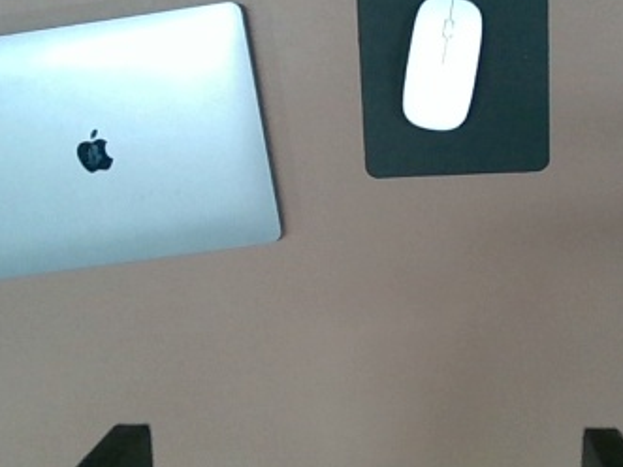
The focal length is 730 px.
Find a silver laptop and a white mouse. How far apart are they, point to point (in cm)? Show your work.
Silver laptop: at (87, 144), depth ≈ 63.8 cm
White mouse: at (447, 40), depth ≈ 60.8 cm
Offset in the image plane ≈ 32.5 cm
Depth offset = 63.8 - 60.8 = 3.0 cm
Total distance = √(offset in the image plane² + depth offset²) = √(32.5² + 3.0²) = 32.6 cm
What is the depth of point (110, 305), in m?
0.677
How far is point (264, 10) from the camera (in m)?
0.625
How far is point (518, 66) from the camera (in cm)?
63.7
